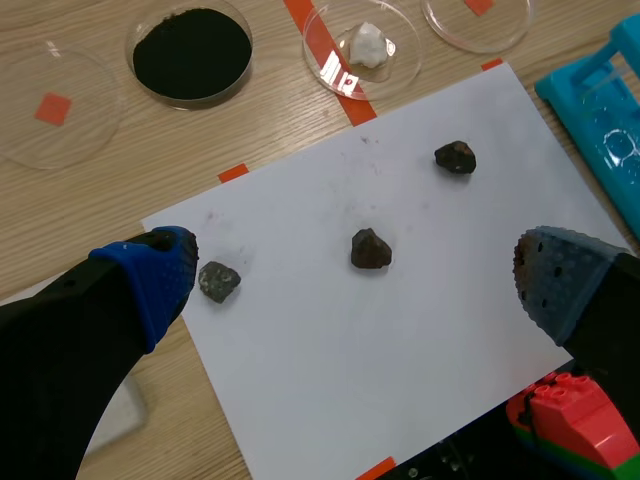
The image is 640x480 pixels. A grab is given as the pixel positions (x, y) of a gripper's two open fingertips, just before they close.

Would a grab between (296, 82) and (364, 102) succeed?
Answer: No

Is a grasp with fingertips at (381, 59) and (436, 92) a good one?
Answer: No

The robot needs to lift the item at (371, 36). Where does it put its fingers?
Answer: [[335, 41], [401, 60]]

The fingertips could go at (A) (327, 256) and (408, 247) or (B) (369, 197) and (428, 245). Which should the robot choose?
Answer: A

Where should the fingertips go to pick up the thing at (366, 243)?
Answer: [[341, 226], [397, 279]]

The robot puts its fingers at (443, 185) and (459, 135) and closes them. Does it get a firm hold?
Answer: Yes

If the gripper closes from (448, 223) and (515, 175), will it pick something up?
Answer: No

